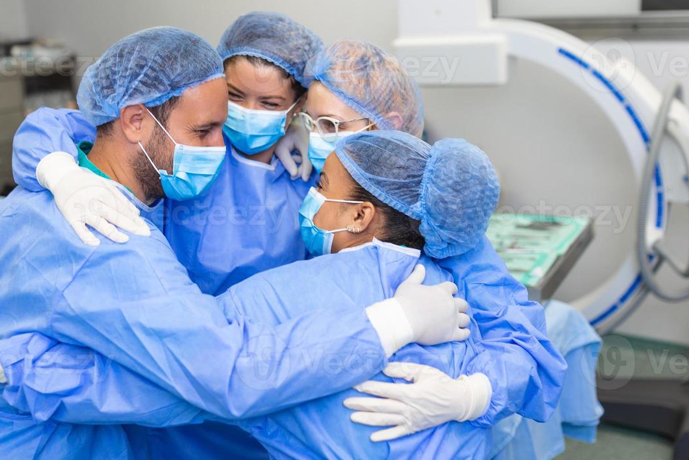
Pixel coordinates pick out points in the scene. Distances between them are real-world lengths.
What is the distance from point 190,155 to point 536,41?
64.0 inches

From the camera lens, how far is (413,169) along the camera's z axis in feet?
4.40

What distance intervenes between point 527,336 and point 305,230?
0.44 m

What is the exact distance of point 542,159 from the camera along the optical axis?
3.45 m

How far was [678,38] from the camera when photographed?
3058 millimetres

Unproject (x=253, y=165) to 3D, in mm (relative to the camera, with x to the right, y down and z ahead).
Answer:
(-194, -136, 1674)

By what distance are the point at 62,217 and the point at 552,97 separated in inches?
99.3

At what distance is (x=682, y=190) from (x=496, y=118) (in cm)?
104

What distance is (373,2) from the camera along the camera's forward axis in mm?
3686

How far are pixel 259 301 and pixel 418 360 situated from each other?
277 mm

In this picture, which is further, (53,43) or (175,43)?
(53,43)

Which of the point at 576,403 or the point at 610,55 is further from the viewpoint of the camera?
the point at 610,55

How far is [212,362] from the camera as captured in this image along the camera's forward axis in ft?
3.68

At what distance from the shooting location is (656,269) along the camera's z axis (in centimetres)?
287

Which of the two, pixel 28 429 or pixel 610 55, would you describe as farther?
pixel 610 55

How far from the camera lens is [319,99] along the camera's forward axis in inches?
62.5

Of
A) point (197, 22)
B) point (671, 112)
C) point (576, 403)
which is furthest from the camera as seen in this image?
point (197, 22)

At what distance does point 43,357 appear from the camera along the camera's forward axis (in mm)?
1225

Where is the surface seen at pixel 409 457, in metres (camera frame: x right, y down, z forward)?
(0.10, 0.35, 1.24)

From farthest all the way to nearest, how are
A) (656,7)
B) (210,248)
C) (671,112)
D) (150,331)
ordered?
(656,7) → (671,112) → (210,248) → (150,331)

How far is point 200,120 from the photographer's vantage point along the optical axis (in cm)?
143

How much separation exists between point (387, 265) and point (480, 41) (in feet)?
4.94

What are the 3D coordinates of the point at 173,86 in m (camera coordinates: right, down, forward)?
(-0.30, -0.25, 1.40)
